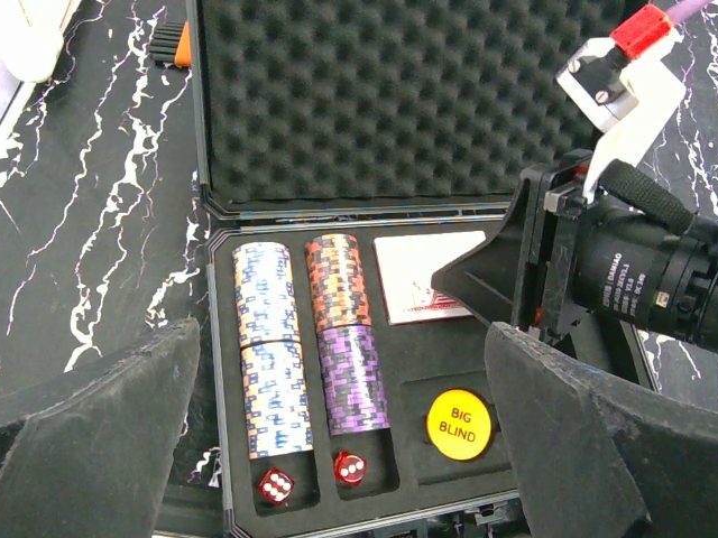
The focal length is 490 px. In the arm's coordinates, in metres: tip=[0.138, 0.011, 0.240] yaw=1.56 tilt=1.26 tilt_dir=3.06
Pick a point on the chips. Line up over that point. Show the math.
Chips: at (269, 336)
Going straight down, the gripper lands at: (284, 396)
Offset right in the image ≈ -0.011 m
Offset up in the image ≈ 0.036 m
Image right, in the arm's axes = (cos(yaw), sin(yaw)) = (cos(1.56), sin(1.56)) = (0.011, 1.000)
Image up, in the arm's axes = (-sin(yaw), cos(yaw)) = (-1.000, 0.011)
Move = offset right × image right + offset up × image up = -0.011 × (0.011, 1.000) + 0.036 × (-1.000, 0.011) = (-0.036, -0.011) m
Goal = tip + move = (0.138, 0.011) + (-0.036, -0.011) = (0.102, 0.000) m
Distance to move = √((-0.036)² + (-0.011)²) = 0.038 m
Lined up to begin with (within 0.02 m)? 0.038 ≥ 0.02, so no
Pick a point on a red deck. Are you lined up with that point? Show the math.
Red deck: at (414, 275)
Going straight down, the gripper lands at: (284, 396)
Offset right in the image ≈ 0.091 m
Offset up in the image ≈ 0.090 m
Image right, in the arm's axes = (cos(yaw), sin(yaw)) = (cos(1.56), sin(1.56)) = (0.011, 1.000)
Image up, in the arm's axes = (-sin(yaw), cos(yaw)) = (-1.000, 0.011)
Move = offset right × image right + offset up × image up = 0.091 × (0.011, 1.000) + 0.090 × (-1.000, 0.011) = (-0.089, 0.092) m
Goal = tip + move = (0.138, 0.011) + (-0.089, 0.092) = (0.049, 0.103) m
Distance to move = √((-0.089)² + 0.092²) = 0.128 m
Lined up (within 0.02 m)? 0.128 ≥ 0.02, so no
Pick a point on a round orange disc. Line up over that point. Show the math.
Round orange disc: at (459, 424)
Going straight down, the gripper lands at: (284, 396)
Offset right in the image ≈ 0.129 m
Offset up in the image ≈ -0.012 m
Image right, in the arm's axes = (cos(yaw), sin(yaw)) = (cos(1.56), sin(1.56)) = (0.011, 1.000)
Image up, in the arm's axes = (-sin(yaw), cos(yaw)) = (-1.000, 0.011)
Move = offset right × image right + offset up × image up = 0.129 × (0.011, 1.000) + (-0.012) × (-1.000, 0.011) = (0.013, 0.129) m
Goal = tip + move = (0.138, 0.011) + (0.013, 0.129) = (0.151, 0.140) m
Distance to move = √(0.013² + 0.129²) = 0.130 m
Lined up to begin with (within 0.02 m)? 0.130 ≥ 0.02, so no
